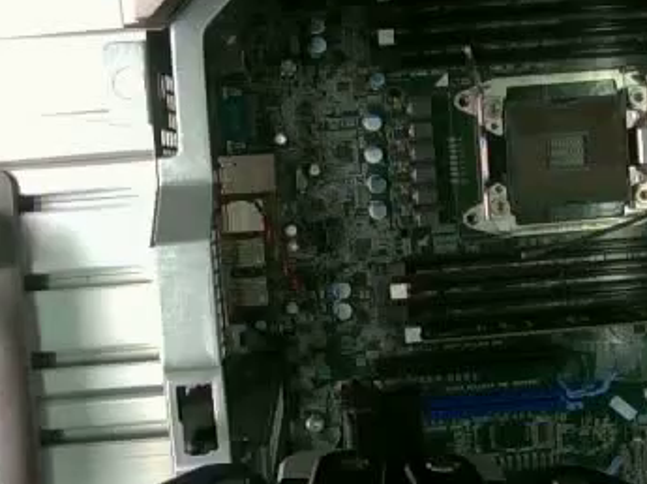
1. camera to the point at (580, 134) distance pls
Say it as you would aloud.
Three hundred forty-seven millimetres
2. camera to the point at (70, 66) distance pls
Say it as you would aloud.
Three hundred sixty-four millimetres
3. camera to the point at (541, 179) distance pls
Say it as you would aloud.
Three hundred fifty millimetres
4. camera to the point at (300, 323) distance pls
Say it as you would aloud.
Three hundred fifty-eight millimetres
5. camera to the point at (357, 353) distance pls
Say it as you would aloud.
Three hundred sixty millimetres
